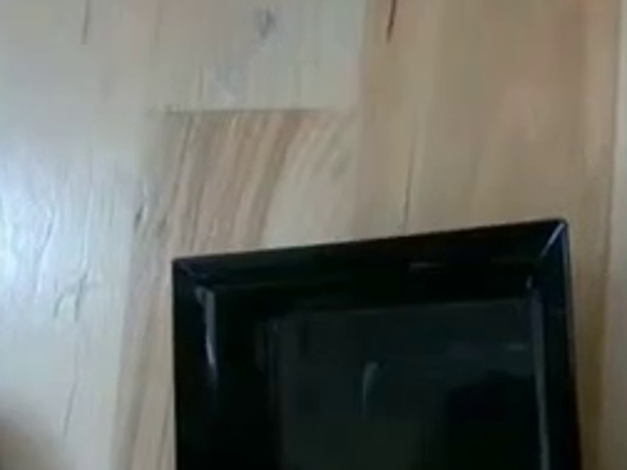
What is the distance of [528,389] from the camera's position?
111 mm

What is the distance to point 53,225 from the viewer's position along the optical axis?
0.16 meters

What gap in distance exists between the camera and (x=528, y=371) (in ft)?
0.36

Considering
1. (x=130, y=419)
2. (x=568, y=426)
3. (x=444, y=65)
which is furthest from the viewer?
(x=130, y=419)

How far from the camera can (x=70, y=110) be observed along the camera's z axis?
0.17 metres

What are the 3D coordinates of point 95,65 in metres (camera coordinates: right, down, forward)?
(-0.039, -0.031, 0.164)

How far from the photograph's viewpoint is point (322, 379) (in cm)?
12.5

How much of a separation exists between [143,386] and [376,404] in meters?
0.05

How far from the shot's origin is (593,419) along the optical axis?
0.11 meters

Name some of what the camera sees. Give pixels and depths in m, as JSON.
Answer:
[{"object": "square plate", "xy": [374, 446], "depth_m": 0.085}]

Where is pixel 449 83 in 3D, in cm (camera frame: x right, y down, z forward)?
(2.2, -2.4, 12.9)

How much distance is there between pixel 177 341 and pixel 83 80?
5.8 cm

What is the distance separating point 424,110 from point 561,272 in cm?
3.6

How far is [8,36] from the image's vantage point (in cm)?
17.5

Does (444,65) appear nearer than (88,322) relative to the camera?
Yes

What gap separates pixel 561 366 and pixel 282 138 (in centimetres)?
6.2

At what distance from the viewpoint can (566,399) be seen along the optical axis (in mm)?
110

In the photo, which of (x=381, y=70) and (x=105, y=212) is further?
(x=105, y=212)
